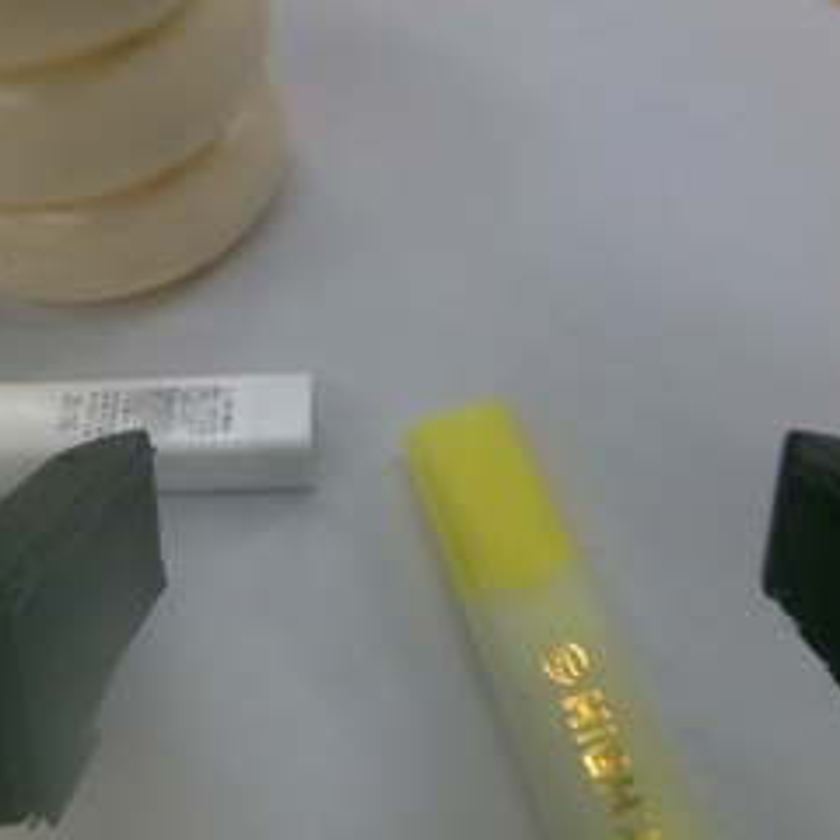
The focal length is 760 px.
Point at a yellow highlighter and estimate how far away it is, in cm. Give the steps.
Location: (540, 614)
Opposite edges: (479, 668), (600, 612)
Size in pixels = sqrt((600 - 479)^2 + (668 - 612)^2) = 133 px
Physical size ≈ 2.7 cm
Distance from the camera = focal length * physical size / size in pixels = 760 * 2.7 / 133 = 15.4 cm
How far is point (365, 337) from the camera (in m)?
0.190
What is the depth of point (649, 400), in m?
0.180
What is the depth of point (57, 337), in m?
0.189
